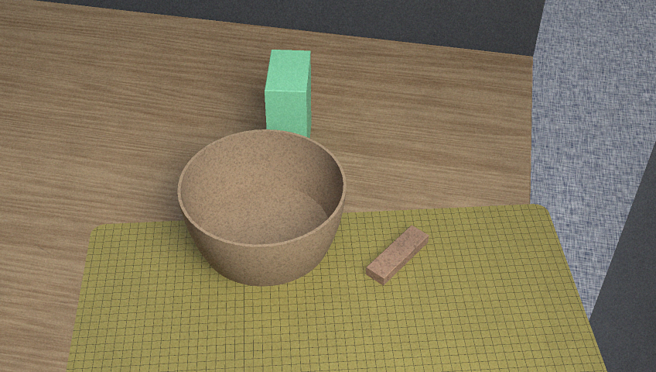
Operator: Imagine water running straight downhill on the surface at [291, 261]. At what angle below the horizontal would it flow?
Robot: roughly 80 degrees
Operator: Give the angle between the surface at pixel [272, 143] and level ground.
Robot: roughly 84 degrees
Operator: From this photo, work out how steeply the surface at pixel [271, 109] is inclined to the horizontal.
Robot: roughly 90 degrees
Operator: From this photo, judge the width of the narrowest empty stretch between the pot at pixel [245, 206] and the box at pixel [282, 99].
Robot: roughly 28mm
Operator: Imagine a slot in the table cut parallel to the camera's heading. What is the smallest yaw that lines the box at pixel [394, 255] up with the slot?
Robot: roughly 40 degrees
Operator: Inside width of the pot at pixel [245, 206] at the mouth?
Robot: roughly 175mm
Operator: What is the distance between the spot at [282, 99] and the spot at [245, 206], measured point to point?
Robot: roughly 132mm
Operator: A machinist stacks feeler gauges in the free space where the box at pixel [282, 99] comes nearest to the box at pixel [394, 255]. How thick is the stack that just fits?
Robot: roughly 164mm
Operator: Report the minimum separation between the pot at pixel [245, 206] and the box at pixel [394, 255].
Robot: roughly 46mm
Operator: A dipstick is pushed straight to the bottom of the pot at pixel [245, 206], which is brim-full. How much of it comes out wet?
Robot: roughly 74mm
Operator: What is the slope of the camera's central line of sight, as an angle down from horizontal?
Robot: roughly 44 degrees
